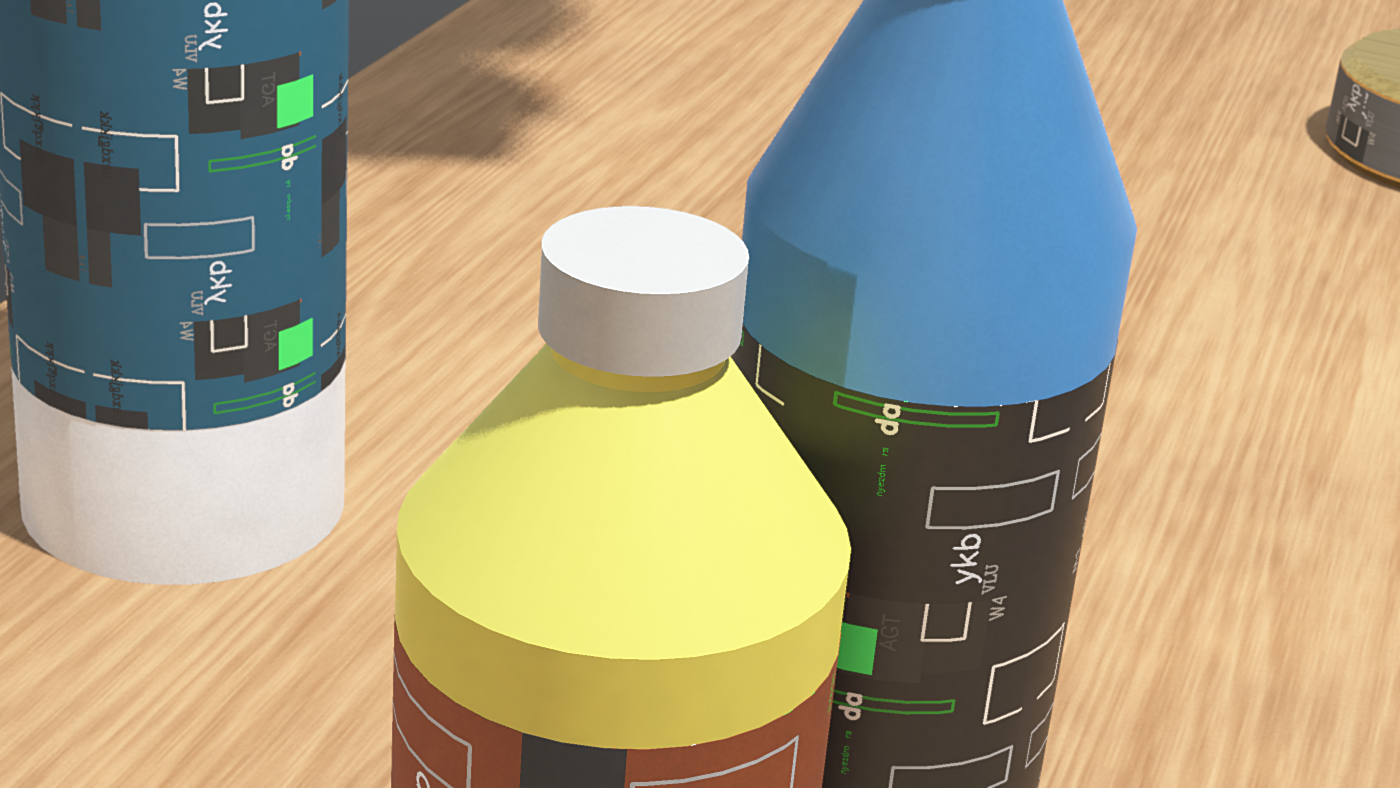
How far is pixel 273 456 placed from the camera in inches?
21.17

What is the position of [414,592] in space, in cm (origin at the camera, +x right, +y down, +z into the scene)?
(-4.2, 2.9, 35.4)

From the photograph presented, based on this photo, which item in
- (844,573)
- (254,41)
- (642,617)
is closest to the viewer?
(642,617)

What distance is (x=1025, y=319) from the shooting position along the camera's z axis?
376 millimetres

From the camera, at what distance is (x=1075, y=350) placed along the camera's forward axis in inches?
15.17

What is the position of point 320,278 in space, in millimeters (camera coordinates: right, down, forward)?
(-84, -26, 530)

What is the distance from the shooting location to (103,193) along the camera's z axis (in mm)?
498

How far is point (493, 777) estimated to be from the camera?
0.353 meters

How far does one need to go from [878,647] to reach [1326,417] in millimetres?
295

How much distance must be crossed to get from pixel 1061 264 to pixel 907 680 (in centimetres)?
7.8

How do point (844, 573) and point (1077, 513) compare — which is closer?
point (844, 573)

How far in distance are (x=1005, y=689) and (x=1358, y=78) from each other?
46.2 centimetres

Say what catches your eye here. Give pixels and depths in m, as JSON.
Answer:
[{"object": "bottle", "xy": [620, 546], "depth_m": 0.340}]

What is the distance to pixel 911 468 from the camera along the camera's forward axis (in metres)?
0.387

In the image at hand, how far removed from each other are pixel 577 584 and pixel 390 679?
187 mm

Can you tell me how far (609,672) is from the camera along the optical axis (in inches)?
13.35

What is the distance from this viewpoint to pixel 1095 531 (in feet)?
1.951

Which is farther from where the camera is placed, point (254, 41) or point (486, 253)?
point (486, 253)
